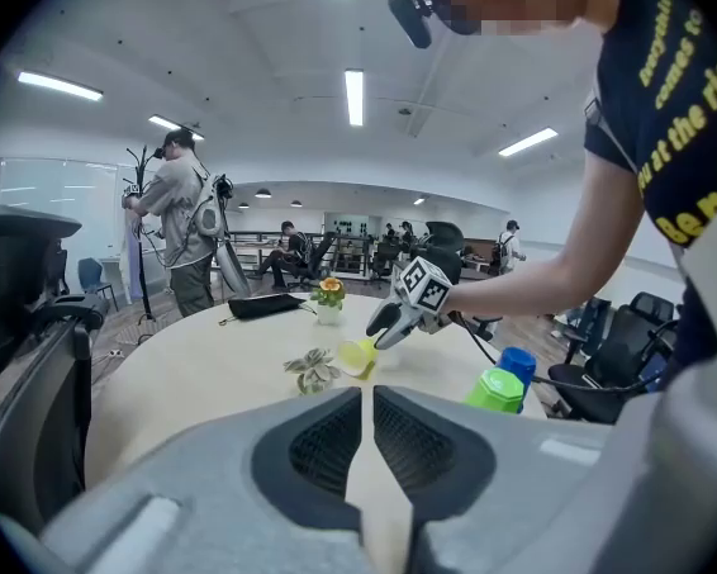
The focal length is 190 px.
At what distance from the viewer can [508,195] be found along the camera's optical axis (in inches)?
143.89

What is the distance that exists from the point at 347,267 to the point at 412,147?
3.099m

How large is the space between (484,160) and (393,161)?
2.156m

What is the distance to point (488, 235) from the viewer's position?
453.3 centimetres

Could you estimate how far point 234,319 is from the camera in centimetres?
55.7

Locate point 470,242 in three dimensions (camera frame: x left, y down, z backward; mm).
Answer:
(-3270, -1326, -5032)

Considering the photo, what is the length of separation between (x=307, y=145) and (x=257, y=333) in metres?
4.467

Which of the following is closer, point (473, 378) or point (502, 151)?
point (473, 378)

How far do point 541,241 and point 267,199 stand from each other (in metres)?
6.720

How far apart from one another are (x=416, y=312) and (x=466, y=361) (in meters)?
0.238

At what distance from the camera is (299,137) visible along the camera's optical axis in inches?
135.82

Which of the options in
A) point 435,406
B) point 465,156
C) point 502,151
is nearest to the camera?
point 435,406

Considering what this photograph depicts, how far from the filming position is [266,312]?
61.9 centimetres

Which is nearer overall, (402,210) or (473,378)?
(473,378)

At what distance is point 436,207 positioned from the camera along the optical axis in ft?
15.503

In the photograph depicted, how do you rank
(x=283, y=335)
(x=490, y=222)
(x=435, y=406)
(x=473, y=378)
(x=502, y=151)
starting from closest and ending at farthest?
(x=435, y=406) → (x=473, y=378) → (x=283, y=335) → (x=502, y=151) → (x=490, y=222)

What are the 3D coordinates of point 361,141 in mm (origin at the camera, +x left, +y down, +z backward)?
(-42, -3069, -3480)

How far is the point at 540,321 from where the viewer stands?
2.701 meters

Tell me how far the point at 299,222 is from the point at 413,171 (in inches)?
126.08

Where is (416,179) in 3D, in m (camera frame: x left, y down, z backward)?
(-1.226, -2.344, -3.735)

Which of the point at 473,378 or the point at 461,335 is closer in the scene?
the point at 473,378

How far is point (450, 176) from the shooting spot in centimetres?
365.6

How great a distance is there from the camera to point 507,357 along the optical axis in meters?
0.195
